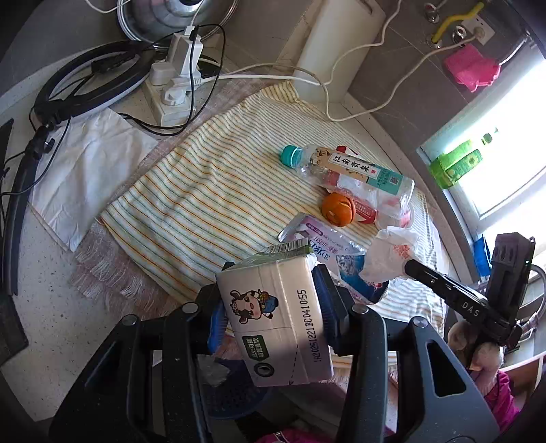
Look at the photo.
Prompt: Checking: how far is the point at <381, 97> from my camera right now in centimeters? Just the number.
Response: 51

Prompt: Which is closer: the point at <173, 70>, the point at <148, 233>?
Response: point at <148, 233>

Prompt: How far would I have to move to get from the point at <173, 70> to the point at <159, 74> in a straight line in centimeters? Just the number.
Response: 2

